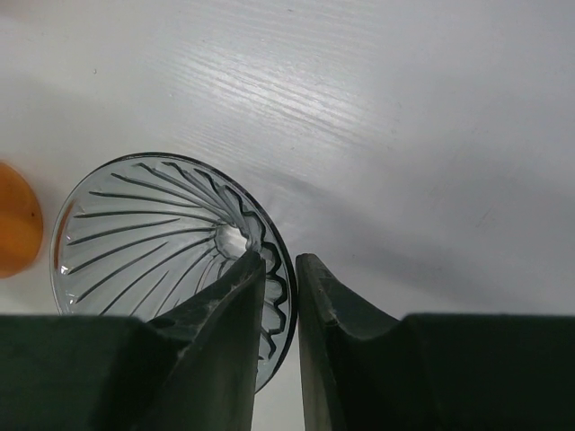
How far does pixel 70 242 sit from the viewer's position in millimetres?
154

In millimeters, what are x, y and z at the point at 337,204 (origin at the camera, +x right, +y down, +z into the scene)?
(30, -5, 204)

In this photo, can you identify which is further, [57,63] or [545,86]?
[57,63]

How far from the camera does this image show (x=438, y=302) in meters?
0.200

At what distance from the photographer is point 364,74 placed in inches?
7.42

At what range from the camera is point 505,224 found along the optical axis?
0.608 ft

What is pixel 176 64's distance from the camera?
8.33 inches

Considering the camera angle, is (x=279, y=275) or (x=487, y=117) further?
(x=487, y=117)

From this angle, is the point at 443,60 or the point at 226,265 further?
the point at 226,265

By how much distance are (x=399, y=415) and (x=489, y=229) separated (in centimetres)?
18.5

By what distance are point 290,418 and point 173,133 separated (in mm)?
203

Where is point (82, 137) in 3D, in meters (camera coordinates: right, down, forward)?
(-0.137, -0.051, 0.236)

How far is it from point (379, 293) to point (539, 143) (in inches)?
4.49

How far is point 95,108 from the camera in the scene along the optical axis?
229mm

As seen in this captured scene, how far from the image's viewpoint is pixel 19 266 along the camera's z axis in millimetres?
252

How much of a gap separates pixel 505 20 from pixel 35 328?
0.709 feet

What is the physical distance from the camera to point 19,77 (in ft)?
0.784
